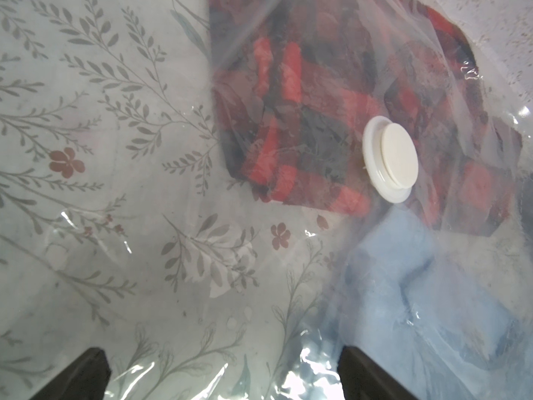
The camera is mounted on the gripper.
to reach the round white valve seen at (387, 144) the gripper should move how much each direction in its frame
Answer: Right 4.3 in, up 2.1 in and forward 4.4 in
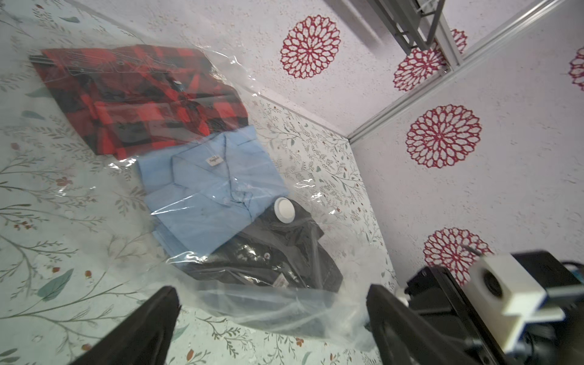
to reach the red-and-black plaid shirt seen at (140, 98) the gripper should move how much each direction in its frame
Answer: Left 9.0 in, up 1.9 in and forward 11.9 in
